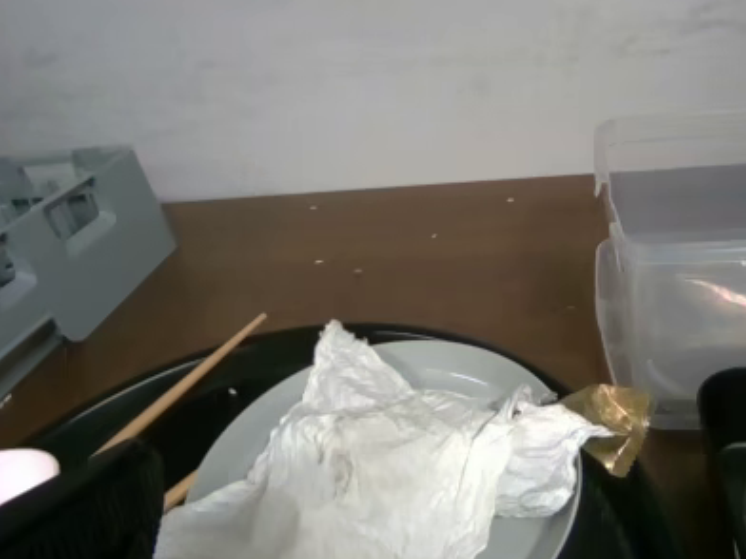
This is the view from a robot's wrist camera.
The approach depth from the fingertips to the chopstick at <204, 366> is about 0.242 m.
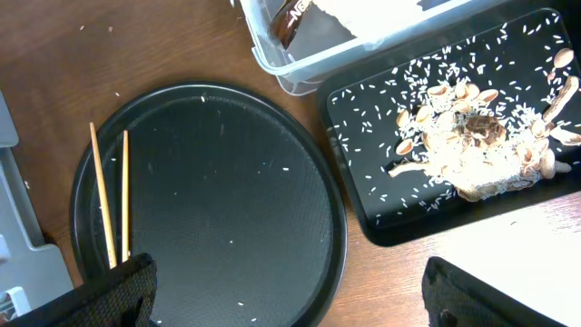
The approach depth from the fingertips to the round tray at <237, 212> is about 0.237 m.
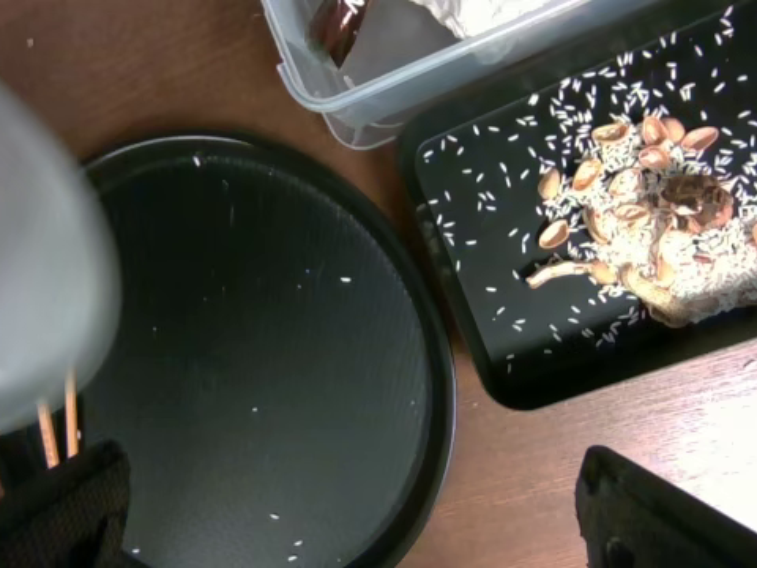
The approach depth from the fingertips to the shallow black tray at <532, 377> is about 0.206 m.
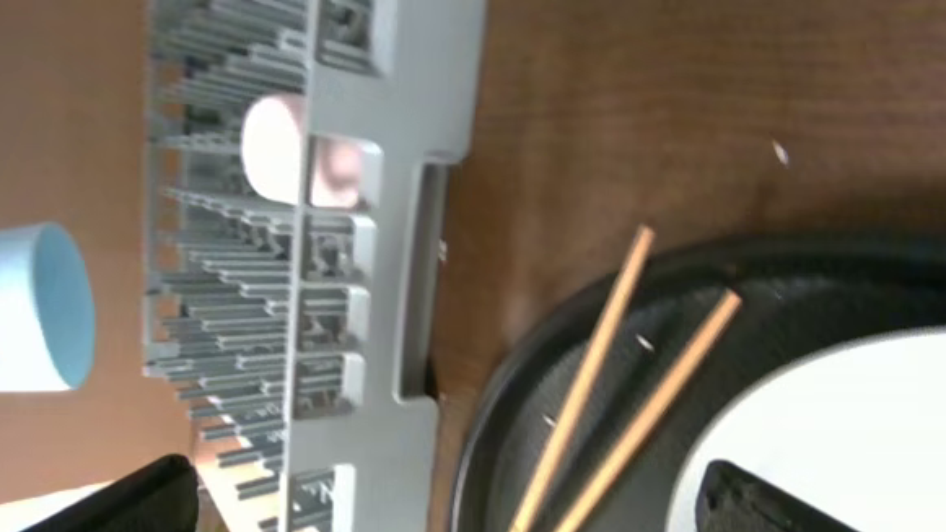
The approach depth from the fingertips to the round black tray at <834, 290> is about 0.084 m.
